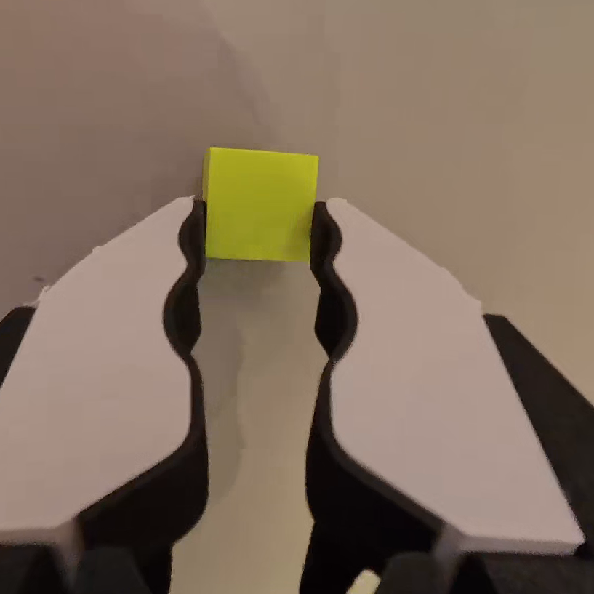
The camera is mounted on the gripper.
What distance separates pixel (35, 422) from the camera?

~7.3 centimeters

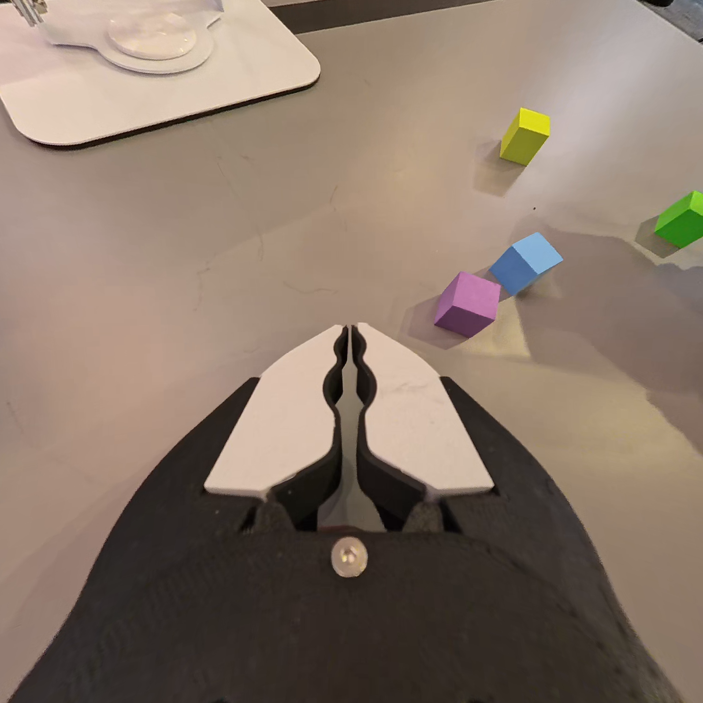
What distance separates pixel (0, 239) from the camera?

~16.6 centimeters

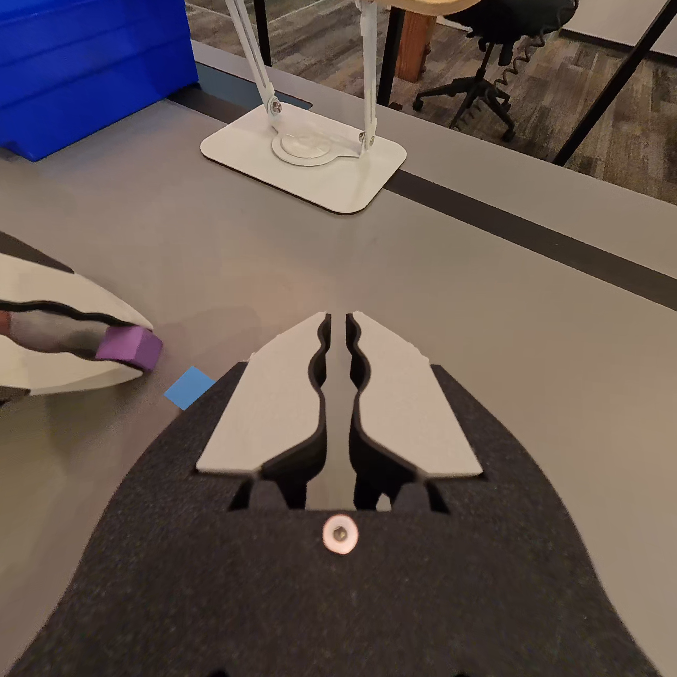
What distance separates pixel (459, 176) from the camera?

~36.0 centimeters

